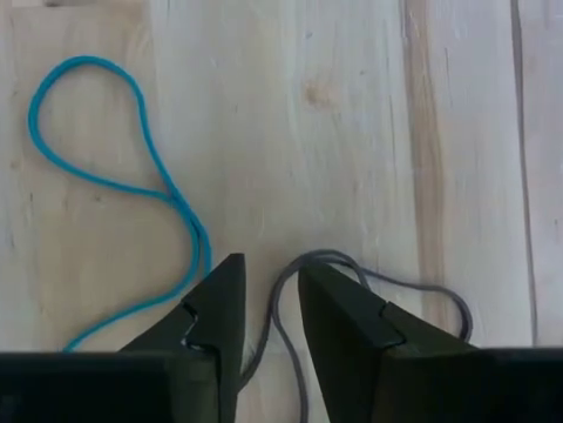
Operator: Which of these two is further from the camera: pixel x=90, y=168, pixel x=517, y=296?
[1] pixel x=90, y=168 [2] pixel x=517, y=296
Robot: 2
Operator: Judging from the image, how far is pixel x=329, y=37 from pixel x=412, y=154?
[1] 0.051 m [2] 0.025 m
Robot: 1
Operator: Ranking pixel x=22, y=309 and pixel x=412, y=154 by distance from the camera, which comes out farther?
[1] pixel x=412, y=154 [2] pixel x=22, y=309
Robot: 1
